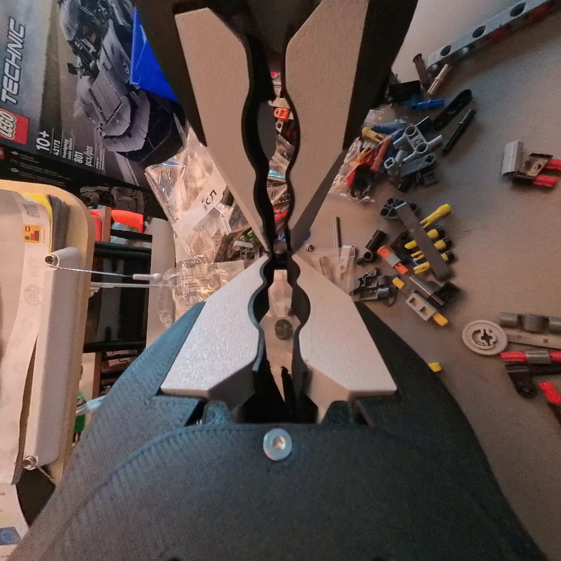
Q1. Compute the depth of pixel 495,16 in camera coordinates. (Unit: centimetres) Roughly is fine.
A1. Roughly 13 centimetres

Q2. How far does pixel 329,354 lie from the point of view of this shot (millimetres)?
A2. Roughly 73 millimetres

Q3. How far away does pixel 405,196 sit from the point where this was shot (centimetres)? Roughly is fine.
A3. Roughly 17 centimetres

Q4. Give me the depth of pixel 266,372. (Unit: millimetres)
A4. Roughly 243 millimetres

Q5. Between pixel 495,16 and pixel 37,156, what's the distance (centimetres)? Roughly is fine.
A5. Roughly 51 centimetres

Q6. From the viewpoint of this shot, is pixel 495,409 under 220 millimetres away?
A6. Yes

